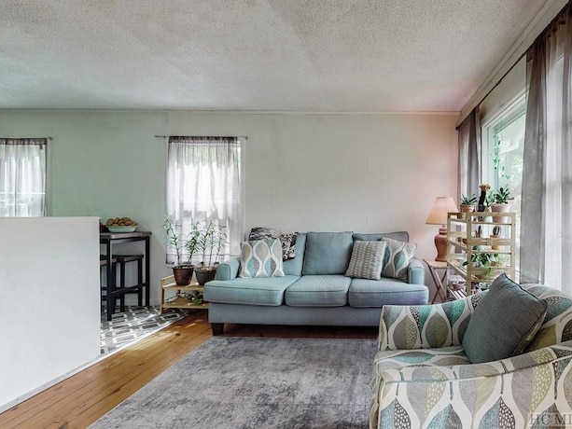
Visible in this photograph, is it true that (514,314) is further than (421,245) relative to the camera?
No

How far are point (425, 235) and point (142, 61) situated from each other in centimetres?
358

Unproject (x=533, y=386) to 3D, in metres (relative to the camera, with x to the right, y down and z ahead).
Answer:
(0.76, 0.53, 1.09)

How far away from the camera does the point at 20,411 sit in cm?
210

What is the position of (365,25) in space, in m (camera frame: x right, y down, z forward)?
(0.54, -1.28, 2.41)

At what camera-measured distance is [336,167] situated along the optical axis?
4477mm

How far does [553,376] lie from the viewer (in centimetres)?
109

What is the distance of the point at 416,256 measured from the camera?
173 inches

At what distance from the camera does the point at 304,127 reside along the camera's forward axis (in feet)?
14.8

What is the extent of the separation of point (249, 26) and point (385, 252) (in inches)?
98.5

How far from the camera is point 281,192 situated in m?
4.54

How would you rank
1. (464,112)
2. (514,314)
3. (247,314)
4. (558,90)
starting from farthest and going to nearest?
1. (464,112)
2. (247,314)
3. (558,90)
4. (514,314)

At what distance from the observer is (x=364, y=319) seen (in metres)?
3.27

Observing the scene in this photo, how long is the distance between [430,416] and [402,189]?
3565mm

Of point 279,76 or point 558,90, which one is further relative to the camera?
point 279,76

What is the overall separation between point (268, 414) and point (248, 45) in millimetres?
2536

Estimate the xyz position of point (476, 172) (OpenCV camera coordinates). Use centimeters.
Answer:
(188, -41, 349)

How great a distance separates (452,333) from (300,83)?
8.77ft

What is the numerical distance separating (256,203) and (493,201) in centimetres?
269

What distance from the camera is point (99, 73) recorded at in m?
3.38

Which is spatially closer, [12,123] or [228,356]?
[228,356]

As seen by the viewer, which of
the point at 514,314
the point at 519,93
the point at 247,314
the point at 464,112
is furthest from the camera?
the point at 464,112

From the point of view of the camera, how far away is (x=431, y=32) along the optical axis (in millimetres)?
2486
